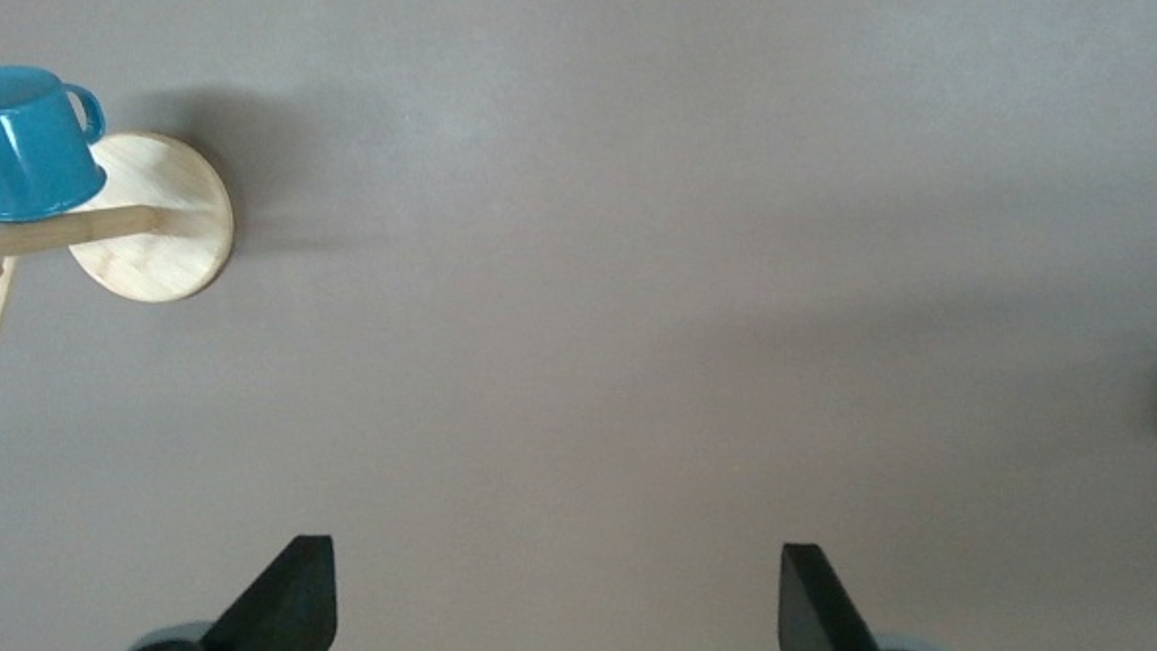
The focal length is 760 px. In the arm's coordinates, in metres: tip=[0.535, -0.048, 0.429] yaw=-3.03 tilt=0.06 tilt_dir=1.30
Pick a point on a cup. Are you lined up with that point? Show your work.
Cup: pixel (38, 173)
Going straight down, the gripper lands at: (606, 298)
Gap right in the image ≈ -0.330 m
Gap up in the image ≈ 0.101 m
Image right, in the arm's axes = (cos(yaw), sin(yaw)) = (cos(-3.03), sin(-3.03)) = (-0.994, -0.111)
Image up, in the arm's axes = (-sin(yaw), cos(yaw)) = (0.111, -0.994)
Move = gap right × image right + gap up × image up = -0.330 × (-0.994, -0.111) + 0.101 × (0.111, -0.994) = (0.339, -0.064) m
New position = tip + move = (0.535, -0.048) + (0.339, -0.064) = (0.874, -0.112) m
Distance to move = √(0.339² + (-0.064)²) = 0.345 m
Lined up (within 0.02 m)? 0.345 ≥ 0.02, so no
